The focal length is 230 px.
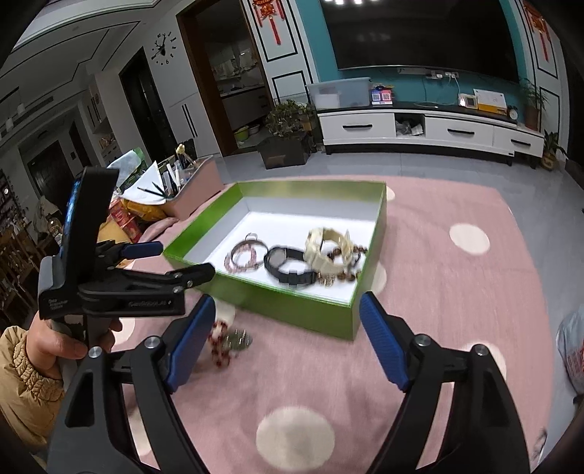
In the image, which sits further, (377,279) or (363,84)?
(363,84)

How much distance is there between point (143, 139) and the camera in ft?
10.12

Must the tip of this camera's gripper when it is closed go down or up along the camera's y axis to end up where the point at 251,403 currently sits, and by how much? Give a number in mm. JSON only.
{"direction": "down", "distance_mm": 130}

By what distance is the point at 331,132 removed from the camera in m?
1.66

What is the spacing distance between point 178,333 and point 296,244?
0.28 m

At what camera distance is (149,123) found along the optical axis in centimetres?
302.1

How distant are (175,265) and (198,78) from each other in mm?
2738

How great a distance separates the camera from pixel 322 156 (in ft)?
5.98

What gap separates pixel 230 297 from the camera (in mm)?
267

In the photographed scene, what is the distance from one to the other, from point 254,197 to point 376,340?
0.37 meters

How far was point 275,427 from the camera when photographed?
0.15m

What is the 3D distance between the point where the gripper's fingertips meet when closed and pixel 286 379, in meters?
0.12

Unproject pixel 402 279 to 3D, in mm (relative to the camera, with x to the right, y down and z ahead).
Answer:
(140, 53, 249)

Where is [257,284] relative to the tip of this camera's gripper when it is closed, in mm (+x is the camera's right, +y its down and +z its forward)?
(-30, 8, 75)

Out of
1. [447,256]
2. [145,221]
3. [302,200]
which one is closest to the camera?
[447,256]

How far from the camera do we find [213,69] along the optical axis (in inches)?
126.12

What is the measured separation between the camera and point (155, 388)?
1.98 inches

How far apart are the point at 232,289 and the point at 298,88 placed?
2090 mm

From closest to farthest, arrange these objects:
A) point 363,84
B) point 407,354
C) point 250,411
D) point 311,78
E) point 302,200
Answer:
point 407,354, point 250,411, point 302,200, point 363,84, point 311,78

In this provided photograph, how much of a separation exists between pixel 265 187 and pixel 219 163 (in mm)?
2408

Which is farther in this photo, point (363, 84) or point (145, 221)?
point (363, 84)

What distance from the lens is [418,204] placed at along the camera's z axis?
1.140 feet

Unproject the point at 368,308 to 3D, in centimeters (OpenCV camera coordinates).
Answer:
(4.1, 3.7, 10.7)

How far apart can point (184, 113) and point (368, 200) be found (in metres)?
3.02

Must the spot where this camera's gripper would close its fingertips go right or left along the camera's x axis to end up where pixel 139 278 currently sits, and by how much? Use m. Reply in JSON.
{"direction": "left", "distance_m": 0.108}

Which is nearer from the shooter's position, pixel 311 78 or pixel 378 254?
pixel 378 254

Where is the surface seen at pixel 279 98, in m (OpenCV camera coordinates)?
(-0.092, -1.344, 1.896)
